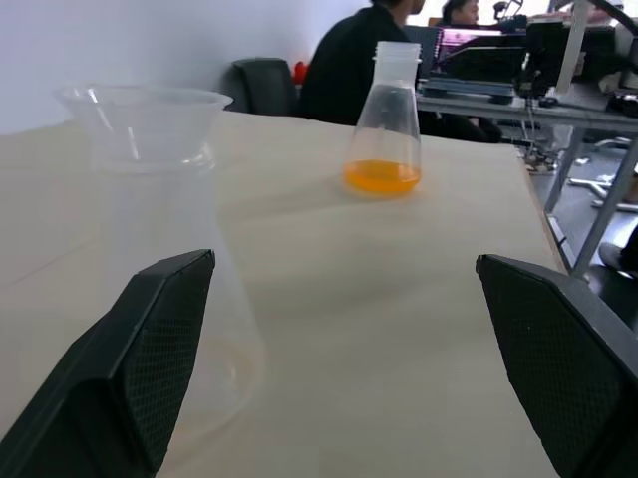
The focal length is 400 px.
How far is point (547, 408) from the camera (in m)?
0.071
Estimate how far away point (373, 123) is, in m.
0.413
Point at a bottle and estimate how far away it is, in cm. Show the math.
Pixel: (384, 153)
Edge pixels: (382, 42), (382, 194)
Size in pixels = 194 - 42 = 152 px
Real size: about 15.4 cm
Depth = focal length * real size / size in pixels = 400 * 15.4 / 152 = 40.5 cm
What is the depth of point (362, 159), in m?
0.428
